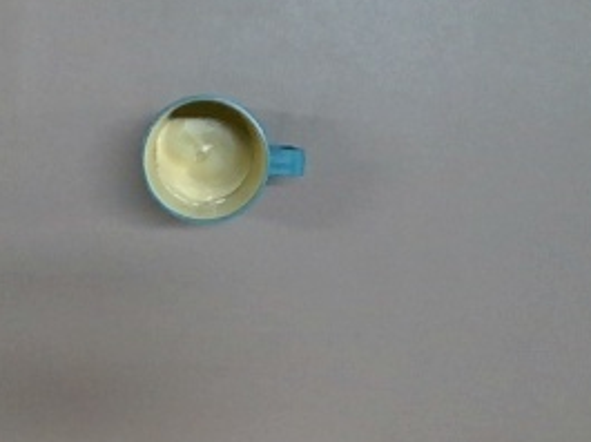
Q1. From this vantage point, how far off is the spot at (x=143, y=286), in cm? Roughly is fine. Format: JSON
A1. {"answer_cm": 65}

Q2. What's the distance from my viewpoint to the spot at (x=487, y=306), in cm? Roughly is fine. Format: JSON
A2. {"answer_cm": 68}

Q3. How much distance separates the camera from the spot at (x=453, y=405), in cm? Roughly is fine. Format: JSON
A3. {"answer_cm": 68}

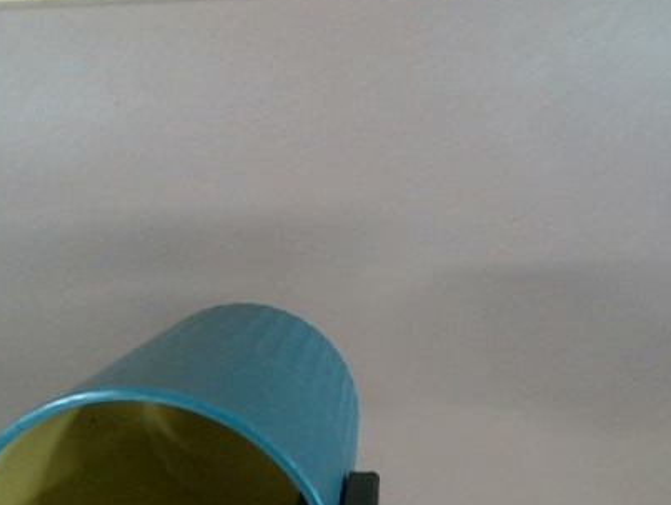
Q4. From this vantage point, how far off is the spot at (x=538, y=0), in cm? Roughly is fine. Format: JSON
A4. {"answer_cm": 31}

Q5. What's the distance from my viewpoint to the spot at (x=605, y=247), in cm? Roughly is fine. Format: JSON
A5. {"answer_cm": 33}

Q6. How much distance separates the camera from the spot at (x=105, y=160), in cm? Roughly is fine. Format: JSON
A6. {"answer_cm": 35}

